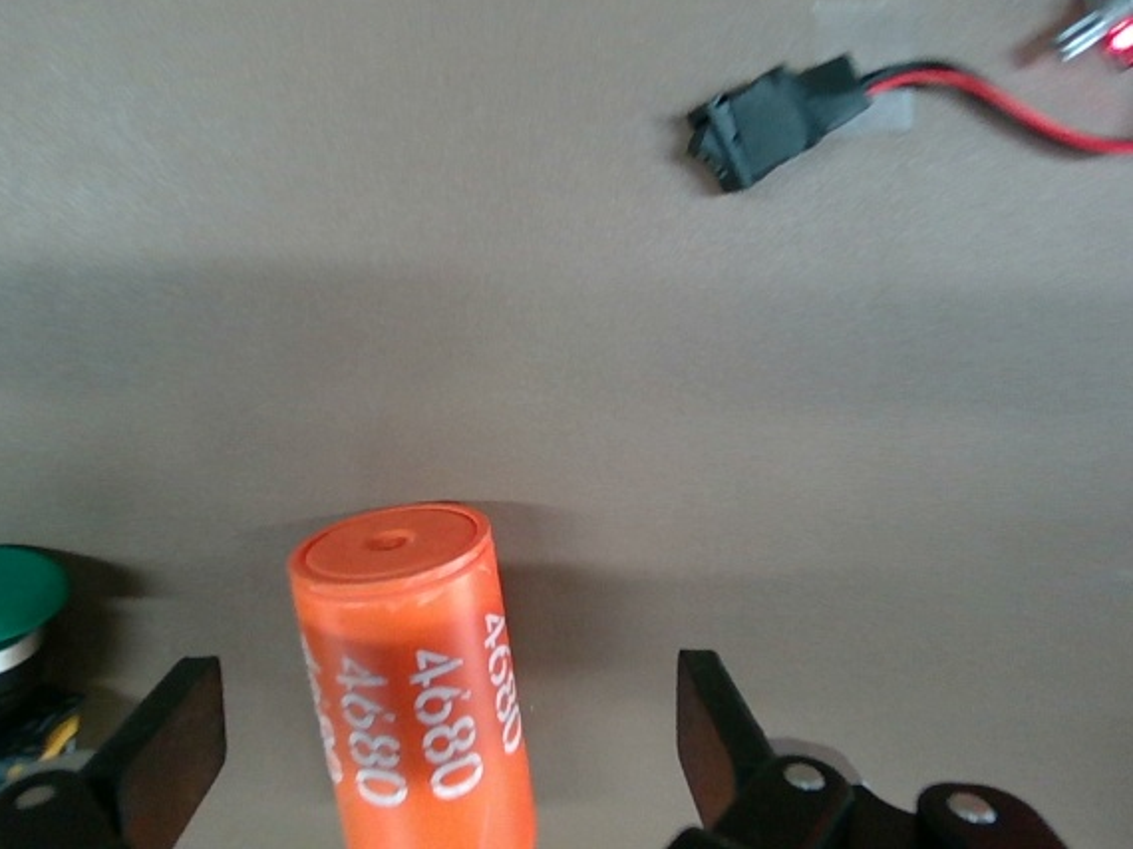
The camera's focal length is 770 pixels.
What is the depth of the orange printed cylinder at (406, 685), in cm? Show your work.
True size ~ 4.4 cm
Endpoints: (315, 700), (514, 669)
Apparent size = sqrt((514 - 315)**2 + (700 - 669)**2) = 201 px
Depth = focal length * true size / apparent size = 770 * 4.4 / 201 = 16.9 cm
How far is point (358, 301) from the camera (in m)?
0.188
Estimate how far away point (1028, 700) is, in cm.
21.0
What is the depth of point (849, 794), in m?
0.101
